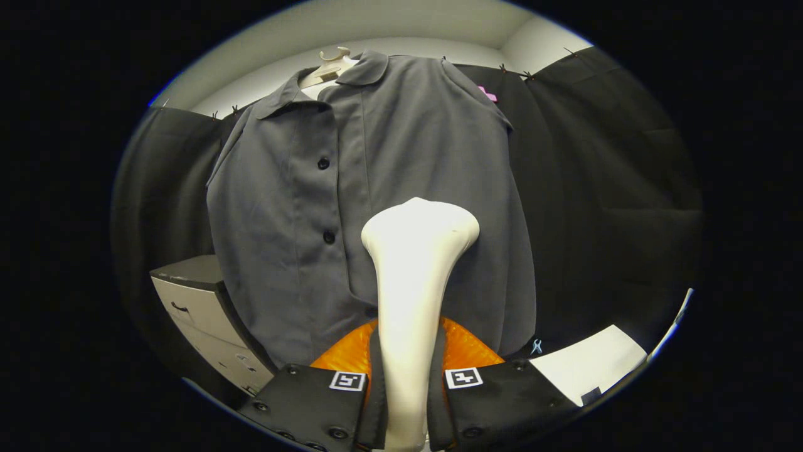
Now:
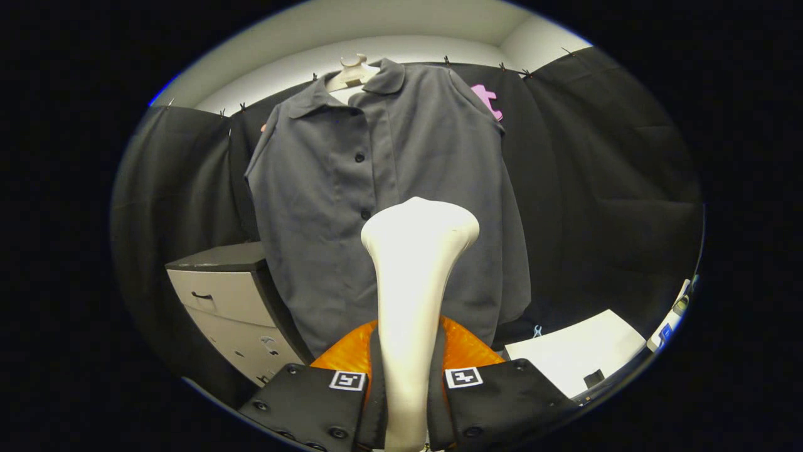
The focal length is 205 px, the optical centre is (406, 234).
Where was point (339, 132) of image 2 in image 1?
[304, 132]
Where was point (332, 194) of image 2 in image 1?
[291, 210]
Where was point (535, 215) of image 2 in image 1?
[537, 227]
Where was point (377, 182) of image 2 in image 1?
[343, 195]
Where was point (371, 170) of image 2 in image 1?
[335, 179]
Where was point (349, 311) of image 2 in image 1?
[315, 344]
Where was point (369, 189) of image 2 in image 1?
[331, 203]
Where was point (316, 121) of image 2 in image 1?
[281, 121]
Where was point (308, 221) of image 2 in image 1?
[265, 241]
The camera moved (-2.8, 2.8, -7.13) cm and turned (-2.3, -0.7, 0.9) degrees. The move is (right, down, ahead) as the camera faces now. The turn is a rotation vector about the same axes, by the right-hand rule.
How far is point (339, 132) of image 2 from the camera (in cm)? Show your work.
In image 1: (304, 132)
Lens distortion: too large to triangulate
Estimated depth ≈ 28.8 cm
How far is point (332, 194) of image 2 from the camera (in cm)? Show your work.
In image 1: (291, 210)
Lens distortion: too large to triangulate
Estimated depth ≈ 29.9 cm
